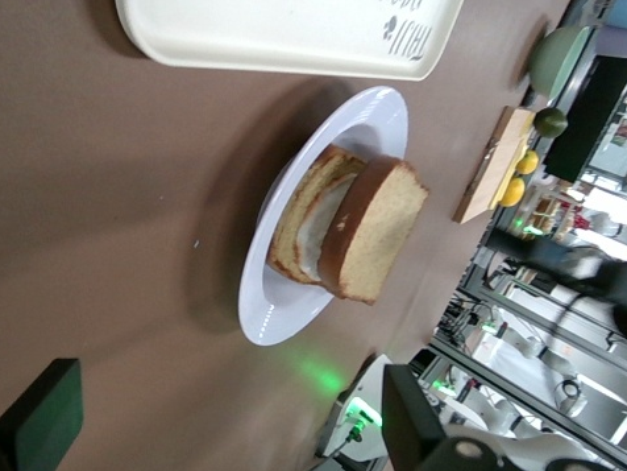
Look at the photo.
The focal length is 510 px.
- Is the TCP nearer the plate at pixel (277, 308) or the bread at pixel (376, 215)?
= bread
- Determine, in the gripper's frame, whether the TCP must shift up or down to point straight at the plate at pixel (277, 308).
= down
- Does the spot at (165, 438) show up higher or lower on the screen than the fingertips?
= lower
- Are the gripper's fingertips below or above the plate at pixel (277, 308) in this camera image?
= below
